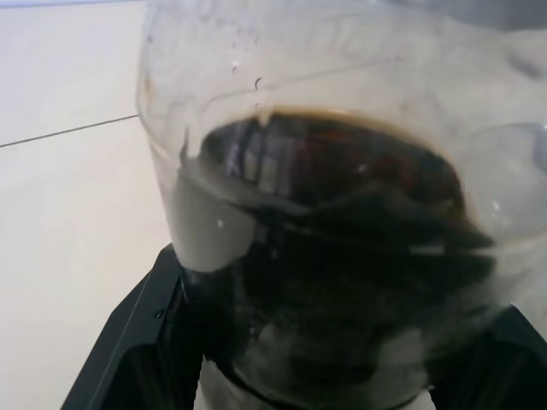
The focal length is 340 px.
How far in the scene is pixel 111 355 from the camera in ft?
0.195

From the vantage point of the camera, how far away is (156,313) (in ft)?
0.213

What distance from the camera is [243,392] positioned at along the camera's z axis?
7.4 centimetres

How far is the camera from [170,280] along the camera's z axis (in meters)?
0.072

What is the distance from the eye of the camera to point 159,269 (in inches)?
2.95

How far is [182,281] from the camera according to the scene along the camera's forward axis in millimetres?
73

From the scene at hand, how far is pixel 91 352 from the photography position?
0.061 meters

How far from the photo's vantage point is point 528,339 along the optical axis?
0.065m
